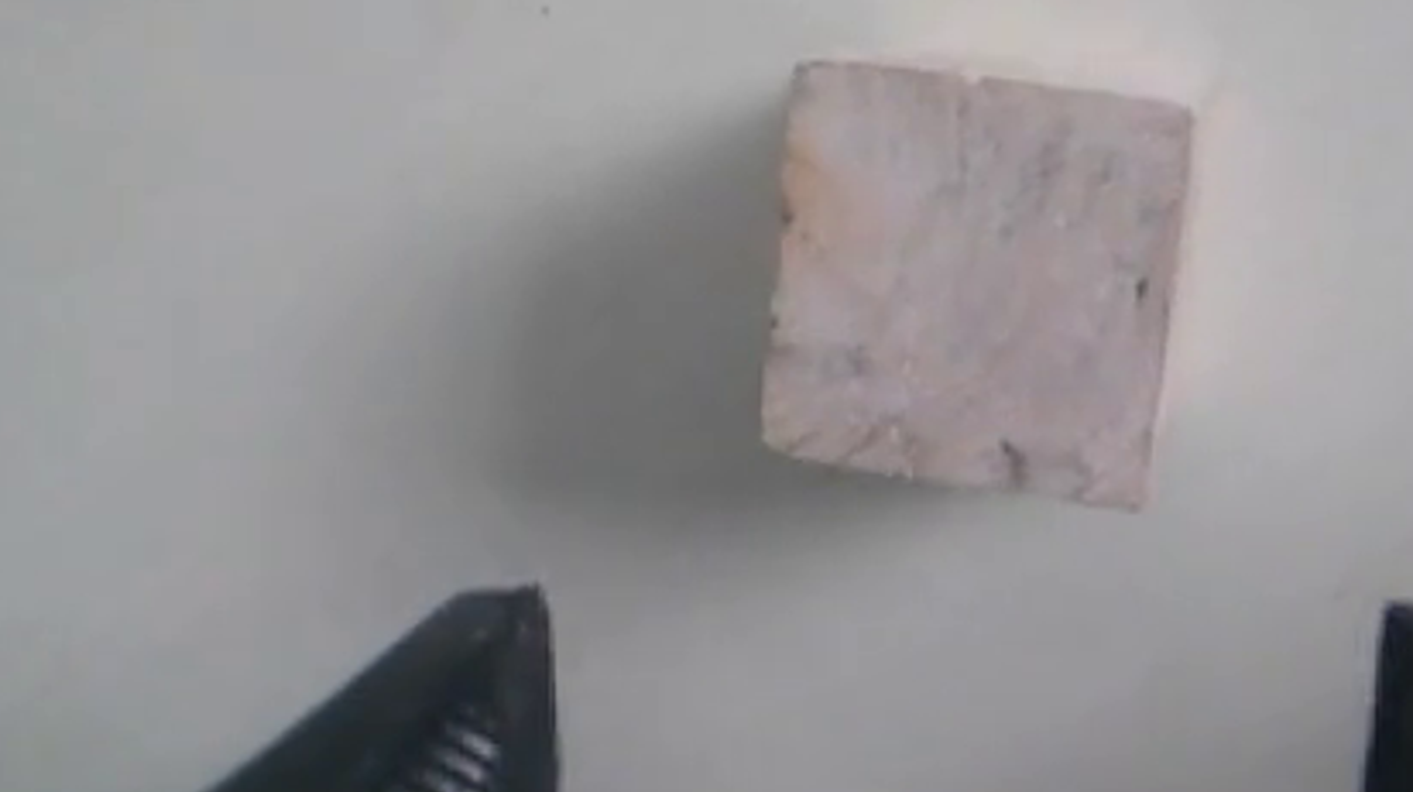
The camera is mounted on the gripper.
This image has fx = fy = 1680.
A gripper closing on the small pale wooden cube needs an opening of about 3.6 cm.
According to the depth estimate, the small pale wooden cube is 15.5 cm from the camera.
